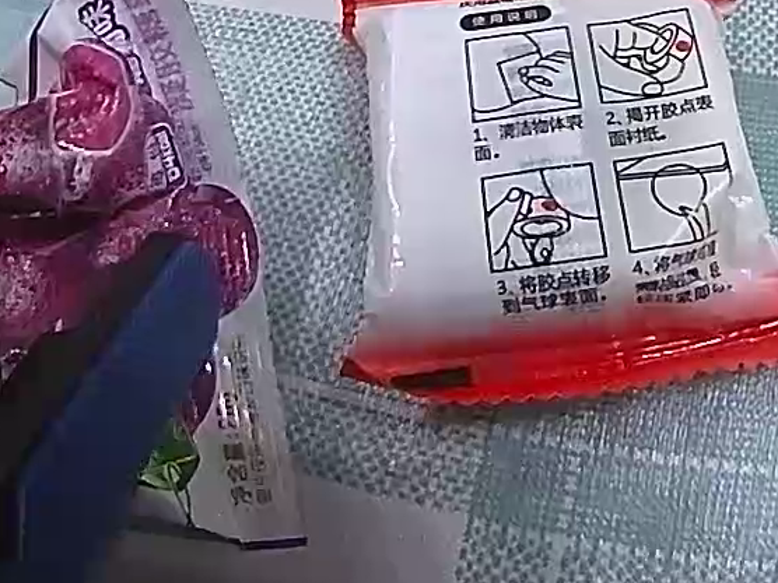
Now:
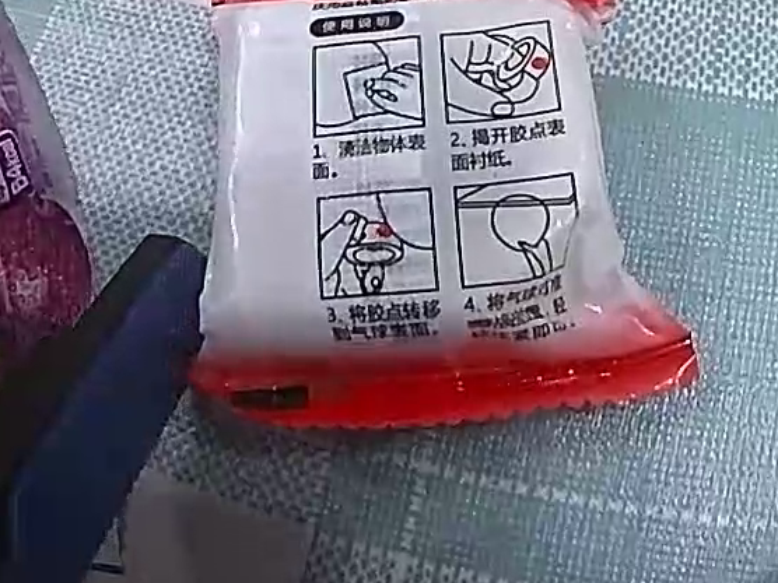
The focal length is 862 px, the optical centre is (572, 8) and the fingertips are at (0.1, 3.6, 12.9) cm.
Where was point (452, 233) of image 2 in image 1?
[615, 203]
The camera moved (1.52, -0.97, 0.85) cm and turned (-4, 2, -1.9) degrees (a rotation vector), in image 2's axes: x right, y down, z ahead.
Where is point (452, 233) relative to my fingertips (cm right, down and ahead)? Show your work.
Match in image 1: (615, 203)
Lens distortion: small
With the camera's turn undone = (615, 203) rotated by (4, -2, 1.9) degrees = (579, 141)
Parallax in x = 579 - 452 = 127 px
Pixels from centre = 579 - 572 = 7 px
Depth = (focal length * move right - pixels from centre * move ahead) / parallax = (862 * 1.52 - 7 * 0.85) / 127 = (1310.24 - 5.95) / 127 = 1304.29 / 127 = 10.3 cm
Right of the camera = (x - centre x) * depth / focal length = (452 - 572) * 10.3 / 862 = -1.4 cm
Down from the camera = (y - centre y) * depth / focal length = (233 - 8) * 10.3 / 862 = 2.7 cm
From the fingertips = (right, down, depth) - fingertips = (-1.4, 2.7, 10.3) - (0.1, 3.6, 12.9) = (-1.5, -0.9, -2.6) cm
Between the fingers? maybe
